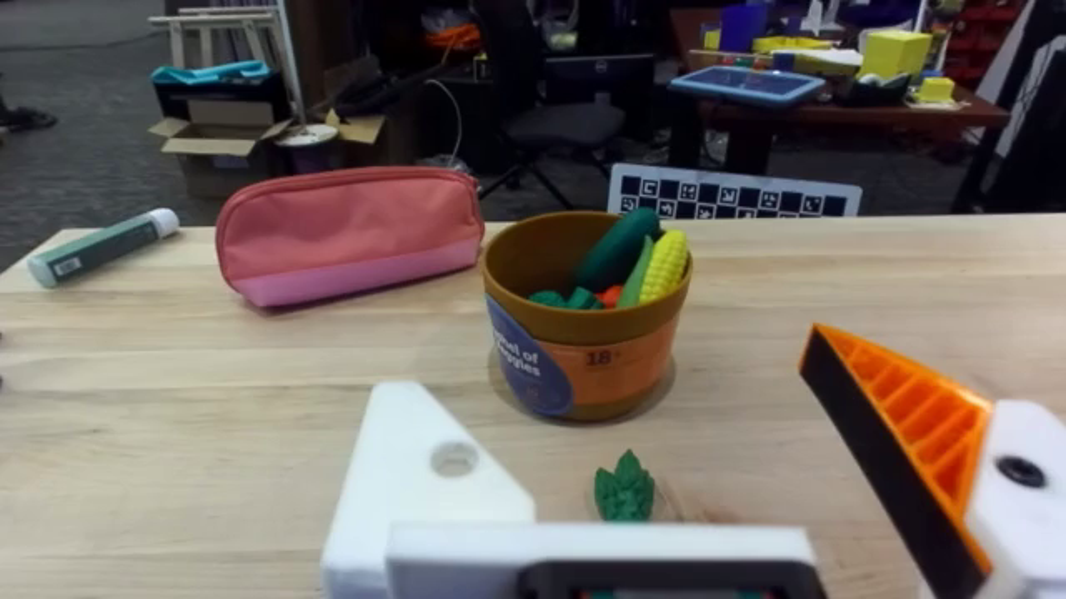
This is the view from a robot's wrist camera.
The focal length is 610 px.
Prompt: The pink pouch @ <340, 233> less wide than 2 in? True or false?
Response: false

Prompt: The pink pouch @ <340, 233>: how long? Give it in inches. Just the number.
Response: 9.3

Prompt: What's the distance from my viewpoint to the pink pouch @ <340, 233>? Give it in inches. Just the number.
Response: 21.7

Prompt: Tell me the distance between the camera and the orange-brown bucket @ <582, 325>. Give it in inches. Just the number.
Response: 14.2

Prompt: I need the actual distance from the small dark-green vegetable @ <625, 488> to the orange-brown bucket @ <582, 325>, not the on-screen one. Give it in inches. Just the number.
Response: 3.8

